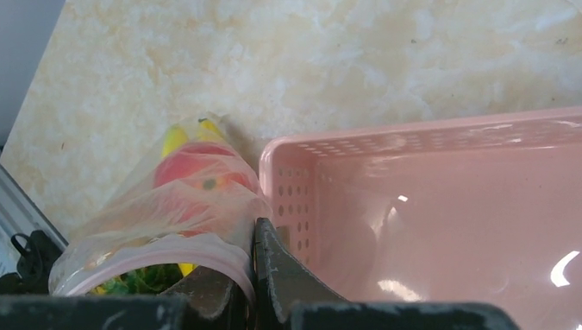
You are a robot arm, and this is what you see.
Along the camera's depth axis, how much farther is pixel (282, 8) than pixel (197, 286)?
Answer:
29.1 cm
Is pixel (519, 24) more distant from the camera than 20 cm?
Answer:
Yep
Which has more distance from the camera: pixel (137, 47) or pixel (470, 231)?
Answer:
Pixel (137, 47)
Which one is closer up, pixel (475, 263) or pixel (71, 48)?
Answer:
Pixel (475, 263)
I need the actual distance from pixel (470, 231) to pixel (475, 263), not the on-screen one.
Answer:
2.4 cm
